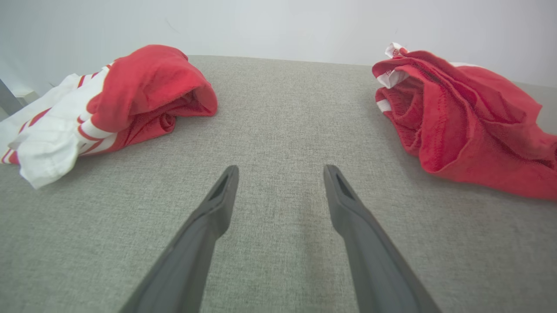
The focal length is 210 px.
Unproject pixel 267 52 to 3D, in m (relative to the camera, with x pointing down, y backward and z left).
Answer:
(-0.292, -0.538, 0.030)

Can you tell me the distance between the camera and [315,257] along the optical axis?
0.134m

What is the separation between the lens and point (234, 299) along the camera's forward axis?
120mm

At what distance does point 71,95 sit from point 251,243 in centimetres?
24.4

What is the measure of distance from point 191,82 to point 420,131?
7.46 inches

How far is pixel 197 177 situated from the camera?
0.170 m

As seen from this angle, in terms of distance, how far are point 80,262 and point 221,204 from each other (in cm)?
12.3

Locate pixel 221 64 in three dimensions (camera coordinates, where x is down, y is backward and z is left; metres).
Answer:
(-0.167, -0.342, 0.095)

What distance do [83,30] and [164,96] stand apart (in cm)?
62.9

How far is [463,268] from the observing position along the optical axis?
0.131 metres

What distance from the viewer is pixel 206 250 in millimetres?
73

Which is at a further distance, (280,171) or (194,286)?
(280,171)

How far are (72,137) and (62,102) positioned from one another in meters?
0.093

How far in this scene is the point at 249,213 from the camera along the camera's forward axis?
15.1 centimetres

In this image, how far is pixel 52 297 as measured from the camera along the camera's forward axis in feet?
0.376

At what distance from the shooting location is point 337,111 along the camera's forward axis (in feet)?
0.764

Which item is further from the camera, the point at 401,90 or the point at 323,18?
the point at 323,18

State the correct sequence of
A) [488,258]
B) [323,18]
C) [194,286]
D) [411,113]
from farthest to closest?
[323,18], [411,113], [488,258], [194,286]

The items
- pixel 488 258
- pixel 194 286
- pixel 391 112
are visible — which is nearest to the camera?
pixel 194 286

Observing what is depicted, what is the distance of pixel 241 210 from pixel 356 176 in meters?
0.096

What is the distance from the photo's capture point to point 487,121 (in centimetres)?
13.6

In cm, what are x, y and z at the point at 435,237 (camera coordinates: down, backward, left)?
(5.0, -14.3, -10.8)

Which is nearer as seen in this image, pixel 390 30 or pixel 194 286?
pixel 194 286
